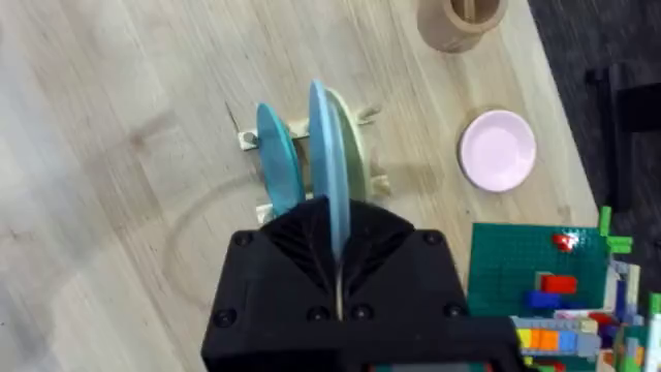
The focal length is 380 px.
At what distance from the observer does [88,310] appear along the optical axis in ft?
1.112

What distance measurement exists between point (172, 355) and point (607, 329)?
1.290ft

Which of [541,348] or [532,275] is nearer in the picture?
[541,348]

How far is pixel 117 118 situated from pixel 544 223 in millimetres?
431

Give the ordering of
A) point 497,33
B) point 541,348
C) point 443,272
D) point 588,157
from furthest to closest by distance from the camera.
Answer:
point 588,157
point 497,33
point 541,348
point 443,272

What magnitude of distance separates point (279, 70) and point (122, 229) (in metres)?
0.202

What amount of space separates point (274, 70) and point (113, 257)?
223 millimetres

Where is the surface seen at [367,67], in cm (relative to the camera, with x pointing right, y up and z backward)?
(3.1, 10.8, -36.1)

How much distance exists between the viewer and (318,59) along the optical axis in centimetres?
35.4

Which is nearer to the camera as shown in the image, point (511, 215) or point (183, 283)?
point (183, 283)

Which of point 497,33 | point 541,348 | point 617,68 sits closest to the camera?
point 541,348

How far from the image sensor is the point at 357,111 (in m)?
0.359

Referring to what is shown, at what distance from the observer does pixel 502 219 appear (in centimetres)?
39.3

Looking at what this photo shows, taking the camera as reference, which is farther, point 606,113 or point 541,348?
point 606,113

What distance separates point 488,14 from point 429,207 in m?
0.182

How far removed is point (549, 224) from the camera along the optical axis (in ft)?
1.317

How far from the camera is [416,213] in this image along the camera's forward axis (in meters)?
0.379

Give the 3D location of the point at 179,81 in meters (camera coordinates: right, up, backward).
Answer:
(-0.139, 0.089, -0.337)

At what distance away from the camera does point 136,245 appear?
0.341 metres

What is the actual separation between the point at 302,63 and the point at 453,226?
22.1 cm

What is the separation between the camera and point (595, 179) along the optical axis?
137.1 cm

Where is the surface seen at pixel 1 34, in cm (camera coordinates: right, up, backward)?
(-27.7, 12.1, -31.4)

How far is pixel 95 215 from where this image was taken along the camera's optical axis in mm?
334
